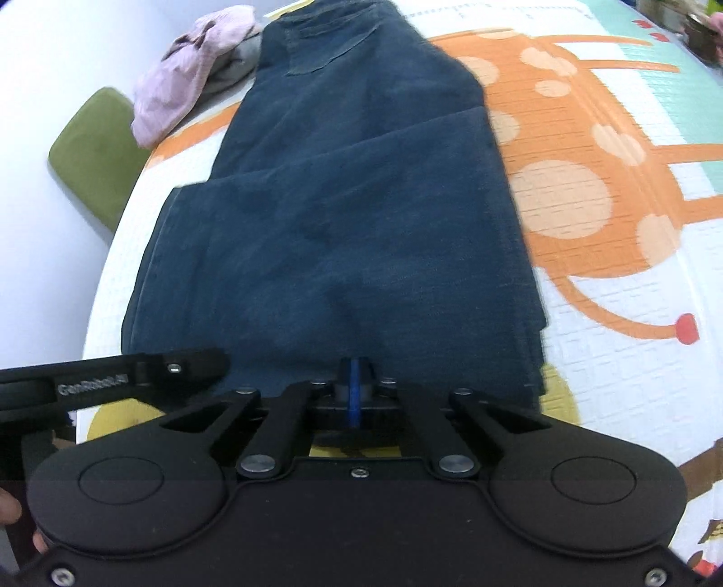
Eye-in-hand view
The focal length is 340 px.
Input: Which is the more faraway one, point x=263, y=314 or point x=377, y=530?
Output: point x=263, y=314
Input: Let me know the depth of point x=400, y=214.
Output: 7.5 inches
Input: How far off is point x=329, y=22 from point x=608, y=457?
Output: 21.4 inches
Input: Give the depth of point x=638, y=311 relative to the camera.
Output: 5.8 inches
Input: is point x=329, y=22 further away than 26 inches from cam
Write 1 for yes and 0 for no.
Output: 0
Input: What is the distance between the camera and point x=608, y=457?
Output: 1.9 inches
